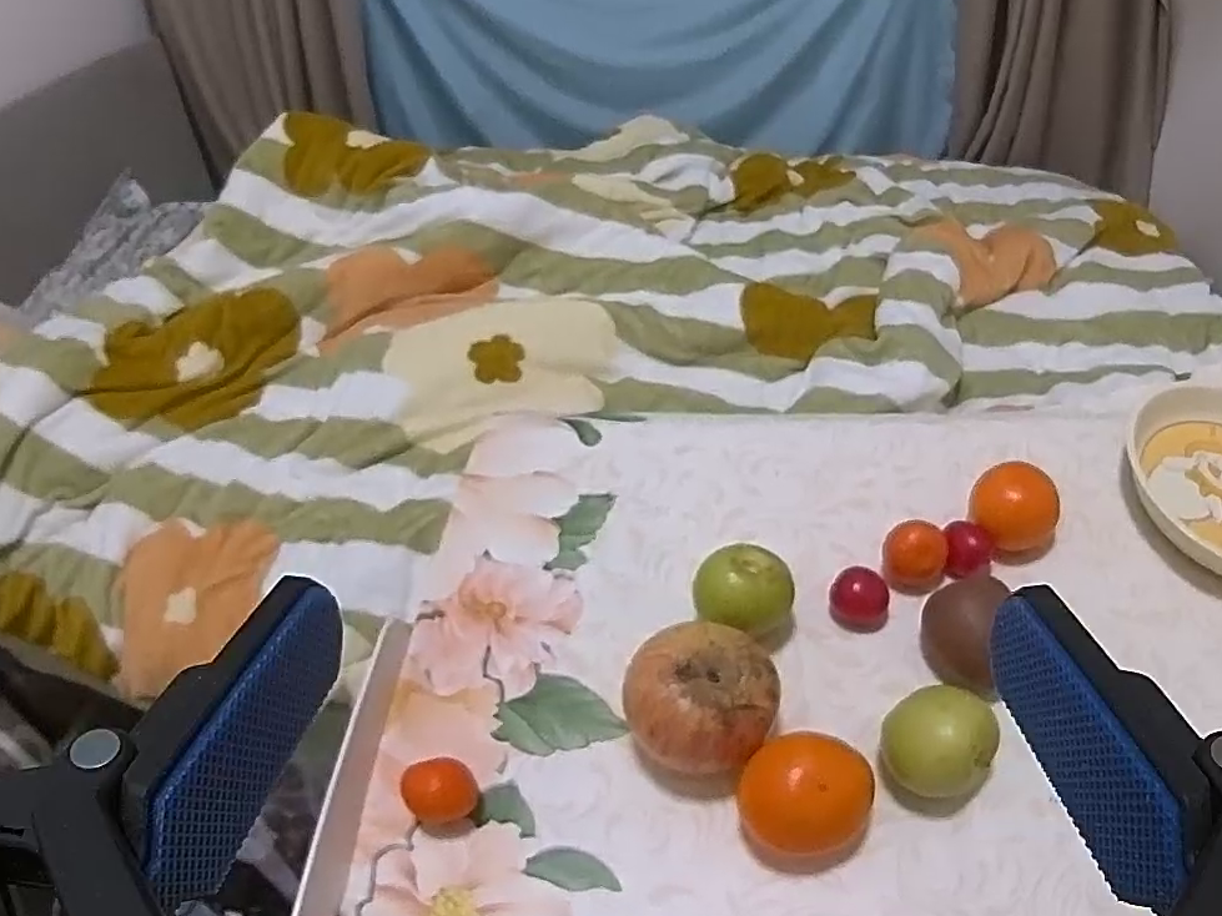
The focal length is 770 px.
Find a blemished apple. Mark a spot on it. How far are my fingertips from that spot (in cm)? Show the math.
Where the fingertips would meet: pixel (669, 566), depth: about 13.1 cm
Blemished apple: pixel (740, 584), depth: about 37.2 cm
Ahead = object depth - fingertip depth = 37.2 - 13.1 = 24.1 cm
Right of the fingertips: about 3.5 cm
Down from the fingertips: about 7.5 cm
Straight-line distance = sqrt(ahead^2 + right^2 + down^2) = sqrt(24.1^2 + 3.5^2 + 7.5^2) = 25.5 cm
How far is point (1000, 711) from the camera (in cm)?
34.3
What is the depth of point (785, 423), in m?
0.543
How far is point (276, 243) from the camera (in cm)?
106.8
